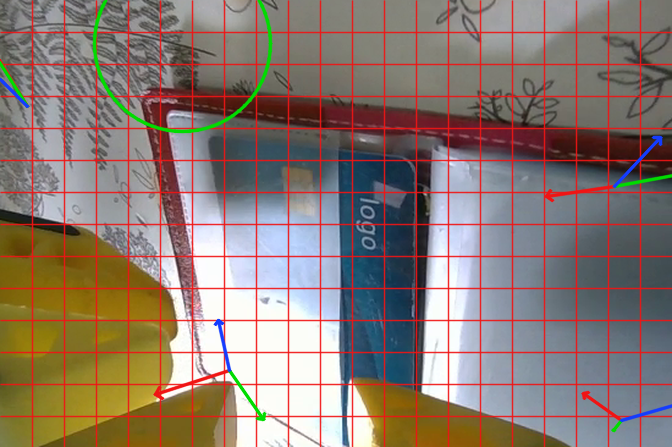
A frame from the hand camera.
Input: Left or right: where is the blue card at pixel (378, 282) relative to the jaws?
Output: right
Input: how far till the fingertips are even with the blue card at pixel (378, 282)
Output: 22 millimetres
